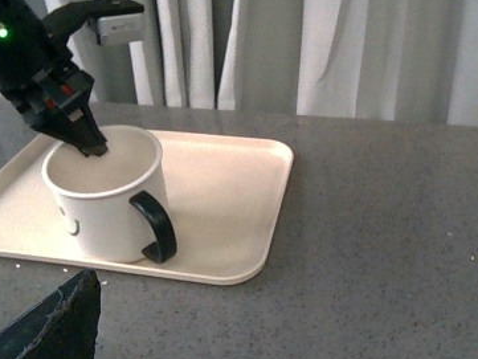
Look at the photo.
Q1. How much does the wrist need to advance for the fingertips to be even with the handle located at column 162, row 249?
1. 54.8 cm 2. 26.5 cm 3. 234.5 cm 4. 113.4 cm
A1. 2.

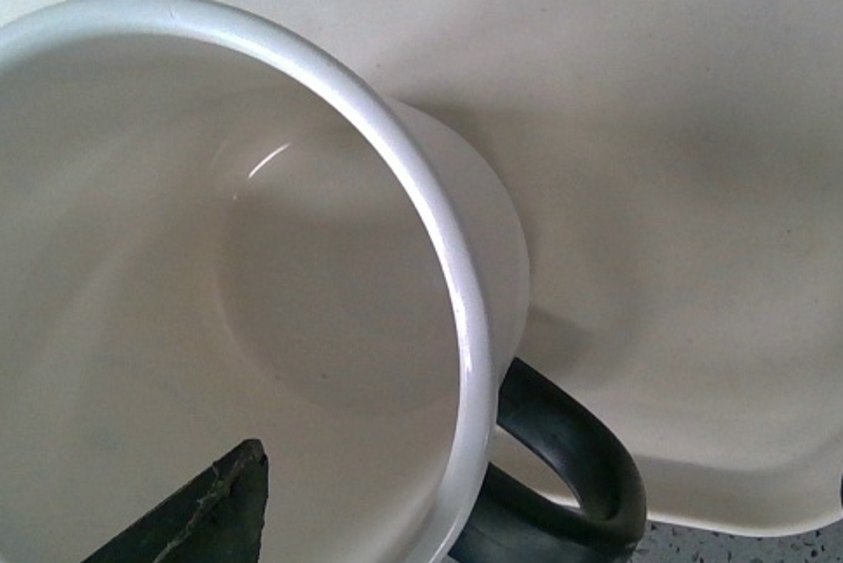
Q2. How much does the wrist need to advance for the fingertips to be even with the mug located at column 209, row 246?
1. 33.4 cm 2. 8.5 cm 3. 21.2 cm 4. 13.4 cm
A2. 2.

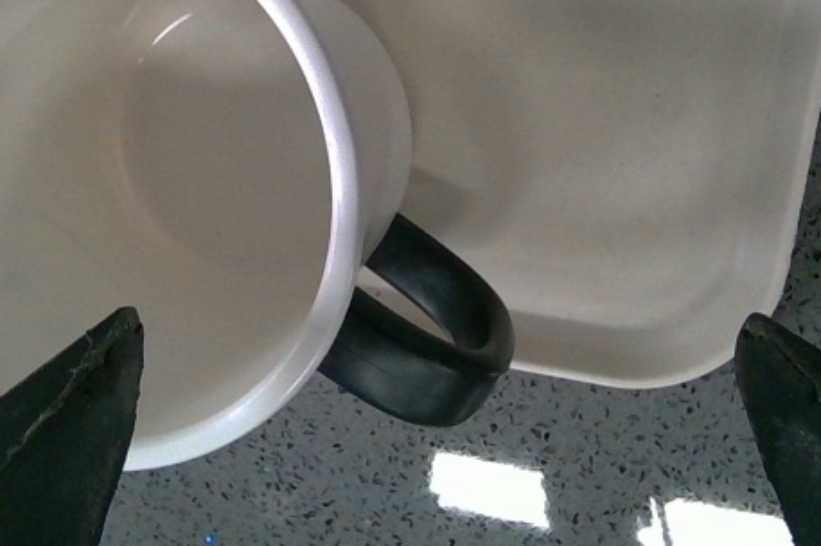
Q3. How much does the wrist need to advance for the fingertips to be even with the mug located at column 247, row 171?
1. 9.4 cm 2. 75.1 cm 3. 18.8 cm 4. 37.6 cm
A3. 1.

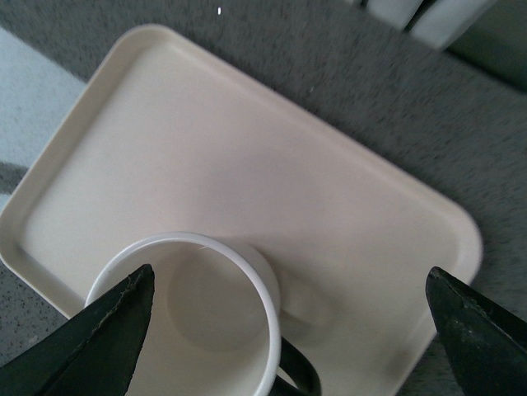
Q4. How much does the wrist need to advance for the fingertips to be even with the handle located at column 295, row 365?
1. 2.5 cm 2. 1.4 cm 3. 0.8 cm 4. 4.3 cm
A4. 1.

